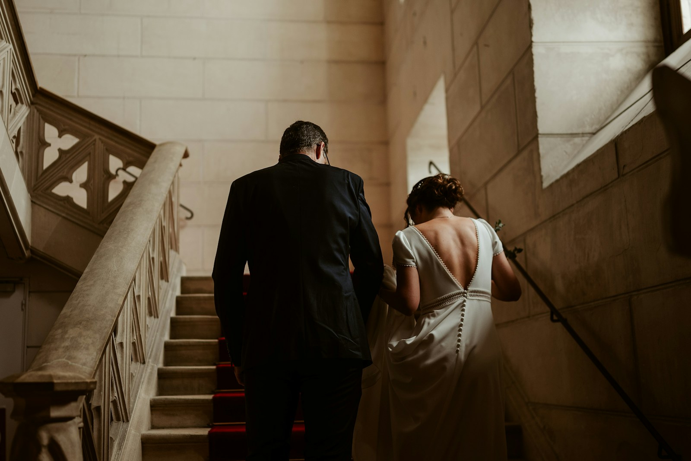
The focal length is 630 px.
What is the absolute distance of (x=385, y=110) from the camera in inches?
318

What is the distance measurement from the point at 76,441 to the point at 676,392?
2.16 metres

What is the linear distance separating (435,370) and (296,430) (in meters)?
1.46

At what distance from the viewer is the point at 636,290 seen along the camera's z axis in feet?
8.83

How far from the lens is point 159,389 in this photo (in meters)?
4.05

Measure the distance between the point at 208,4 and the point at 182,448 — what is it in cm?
613

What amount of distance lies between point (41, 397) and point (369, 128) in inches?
254

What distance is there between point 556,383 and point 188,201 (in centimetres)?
527

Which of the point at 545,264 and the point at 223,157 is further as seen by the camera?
the point at 223,157

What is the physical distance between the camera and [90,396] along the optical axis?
2.56 m

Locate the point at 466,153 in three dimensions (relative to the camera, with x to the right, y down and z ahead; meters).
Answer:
(0.96, -0.61, 4.98)

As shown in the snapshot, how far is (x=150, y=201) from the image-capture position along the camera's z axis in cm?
408

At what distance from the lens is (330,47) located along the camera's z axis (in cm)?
812

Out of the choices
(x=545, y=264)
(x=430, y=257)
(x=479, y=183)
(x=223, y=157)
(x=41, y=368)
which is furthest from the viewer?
(x=223, y=157)

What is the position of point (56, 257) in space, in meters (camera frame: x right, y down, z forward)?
(-2.24, 0.21, 4.89)

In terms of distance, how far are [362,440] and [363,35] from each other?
6.49 meters

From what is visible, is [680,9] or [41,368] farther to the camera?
[680,9]

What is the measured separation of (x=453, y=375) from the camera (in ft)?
8.04

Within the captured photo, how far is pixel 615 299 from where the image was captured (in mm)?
2842

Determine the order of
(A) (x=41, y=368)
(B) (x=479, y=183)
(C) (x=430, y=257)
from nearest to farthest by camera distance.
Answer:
(A) (x=41, y=368) → (C) (x=430, y=257) → (B) (x=479, y=183)

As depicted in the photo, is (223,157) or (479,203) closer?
(479,203)

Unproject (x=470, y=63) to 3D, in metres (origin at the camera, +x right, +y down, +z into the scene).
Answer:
(0.98, -1.30, 4.93)

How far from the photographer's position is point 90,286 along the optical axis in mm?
2834
